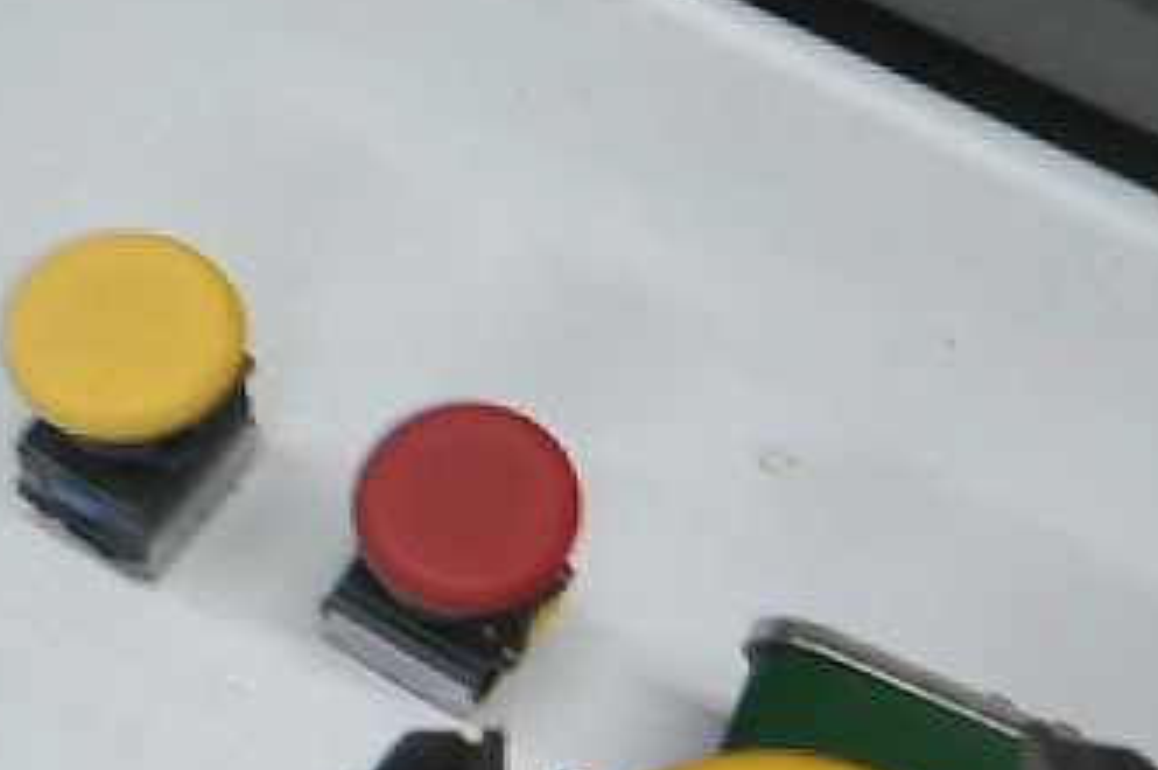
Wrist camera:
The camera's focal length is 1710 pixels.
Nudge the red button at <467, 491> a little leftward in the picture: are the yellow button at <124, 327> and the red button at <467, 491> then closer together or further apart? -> closer together
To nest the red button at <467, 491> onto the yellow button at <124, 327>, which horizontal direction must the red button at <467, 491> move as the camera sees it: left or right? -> left
